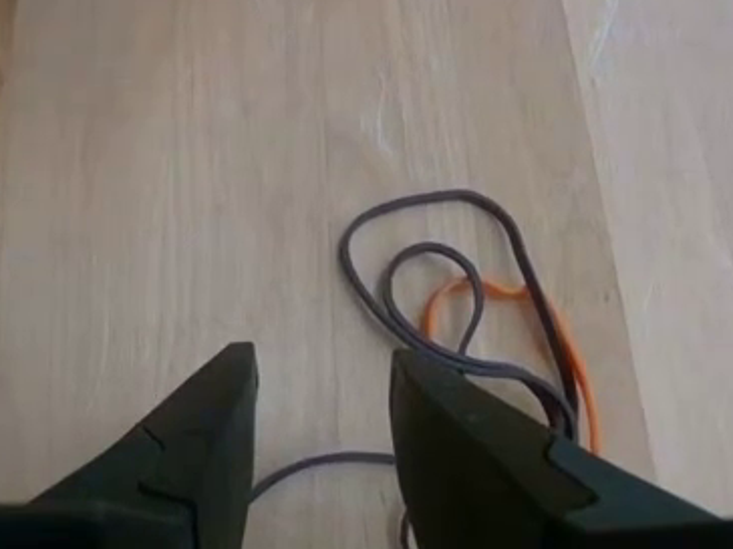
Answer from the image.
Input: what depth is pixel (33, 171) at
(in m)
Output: 0.161 m from the camera.
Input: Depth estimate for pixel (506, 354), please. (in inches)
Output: Pixel (506, 354) sits about 7.7 in away.
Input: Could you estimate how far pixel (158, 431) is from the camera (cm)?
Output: Looks like 7.0 cm.
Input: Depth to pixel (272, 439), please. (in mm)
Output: Maybe 163 mm.
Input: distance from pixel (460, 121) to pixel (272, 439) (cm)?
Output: Somewhere around 11.7 cm.
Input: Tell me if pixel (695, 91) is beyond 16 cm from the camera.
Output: Yes.
